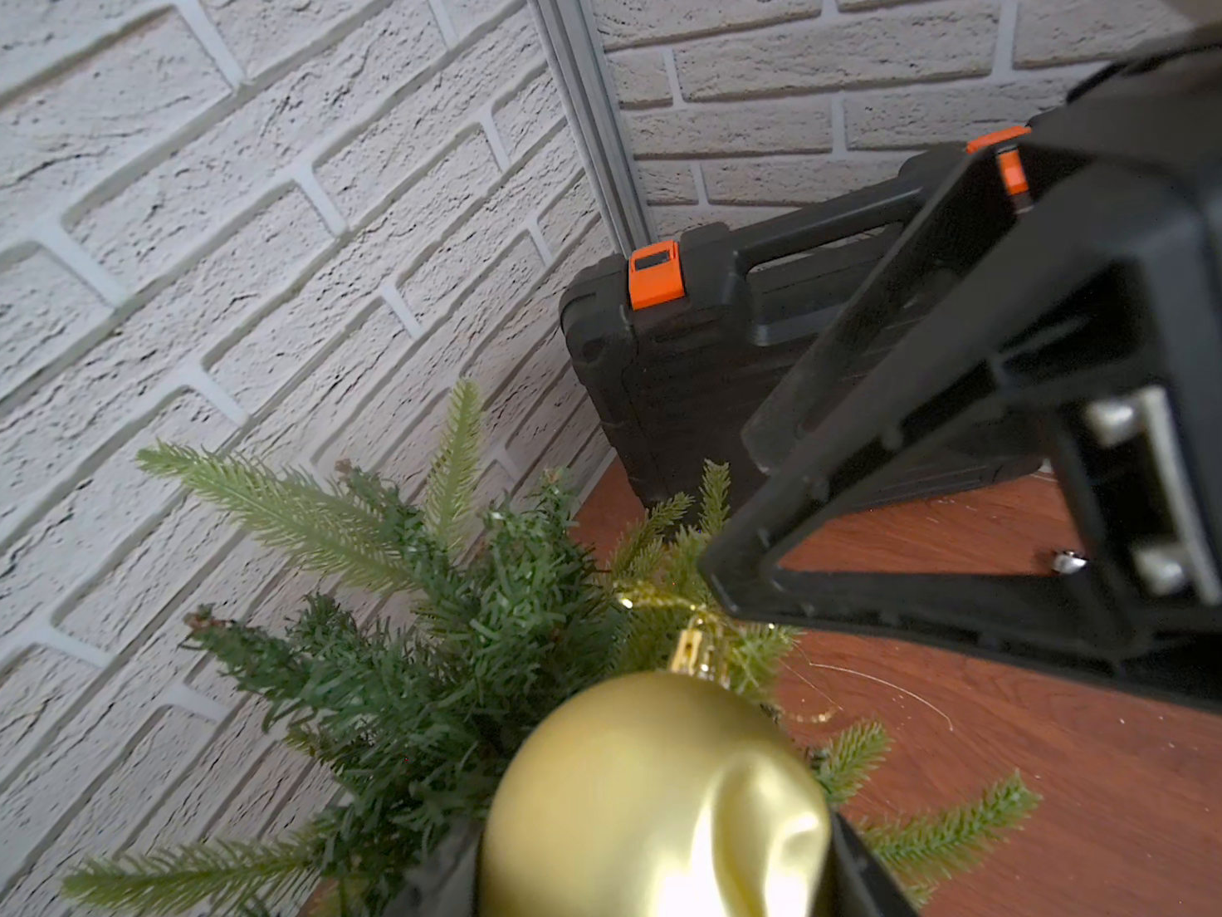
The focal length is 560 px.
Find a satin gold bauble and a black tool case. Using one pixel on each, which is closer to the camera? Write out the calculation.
Satin gold bauble: at (657, 836), depth ≈ 7.2 cm
Black tool case: at (679, 365), depth ≈ 42.5 cm
Comparison: 7.2 < 42.5
Closer to the camera: satin gold bauble
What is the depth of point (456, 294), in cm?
50.3
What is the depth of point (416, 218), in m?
0.457
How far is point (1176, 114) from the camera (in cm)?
6.7
